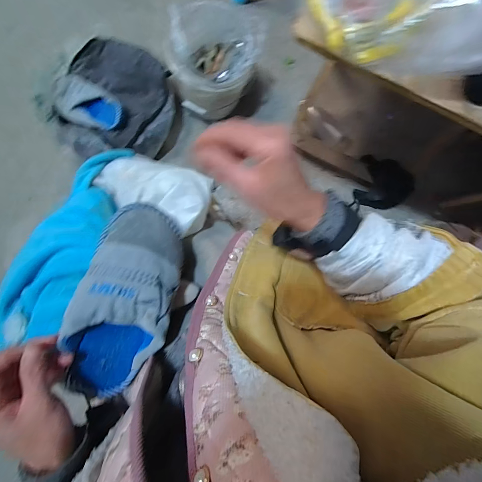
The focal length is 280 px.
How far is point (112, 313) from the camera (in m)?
0.30
